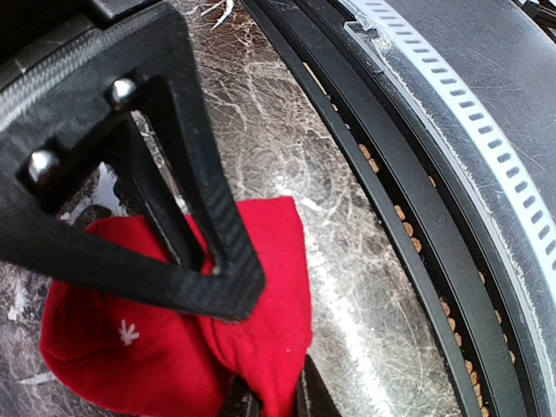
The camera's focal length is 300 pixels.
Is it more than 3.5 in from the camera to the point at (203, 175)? No.
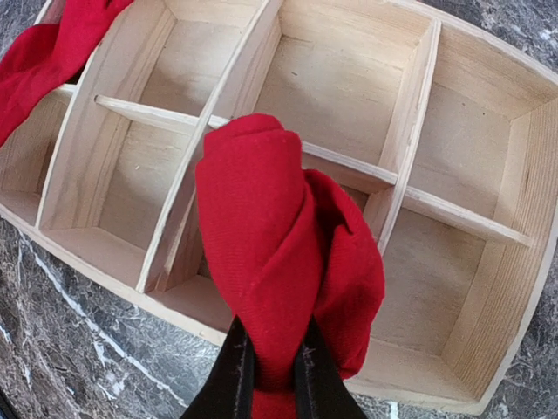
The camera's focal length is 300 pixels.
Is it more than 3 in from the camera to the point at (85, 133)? Yes.
